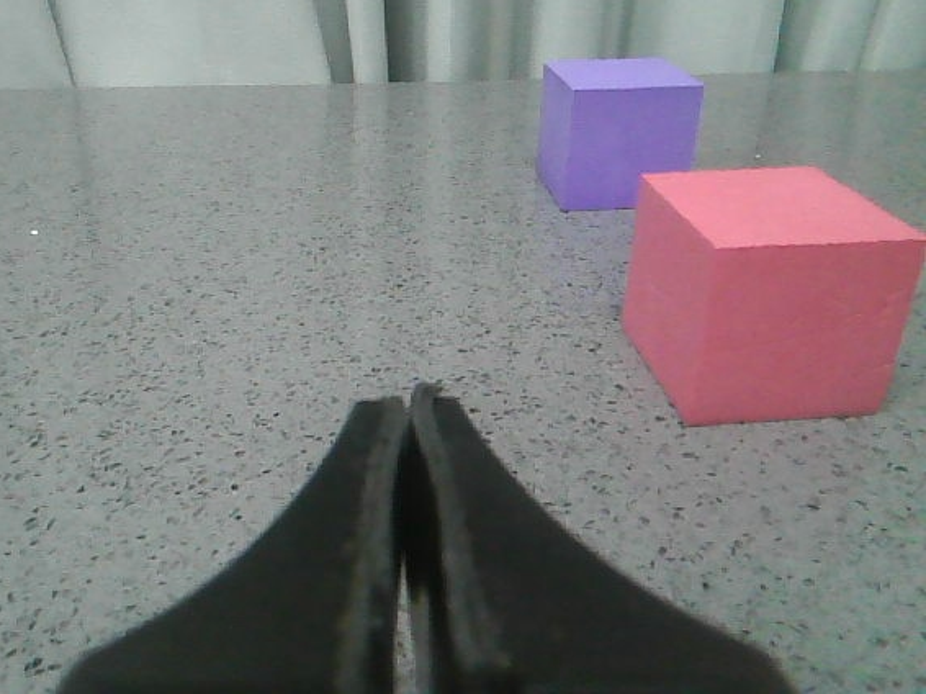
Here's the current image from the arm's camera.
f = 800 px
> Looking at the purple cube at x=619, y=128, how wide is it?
~80 millimetres.
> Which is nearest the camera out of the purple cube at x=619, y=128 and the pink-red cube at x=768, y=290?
The pink-red cube.
